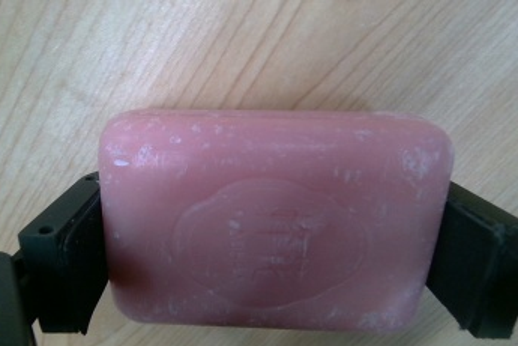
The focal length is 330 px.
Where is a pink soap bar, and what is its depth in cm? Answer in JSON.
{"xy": [274, 206], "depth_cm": 6.9}
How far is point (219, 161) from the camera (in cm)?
6.7
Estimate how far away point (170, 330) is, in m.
0.118
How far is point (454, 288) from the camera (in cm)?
7.1
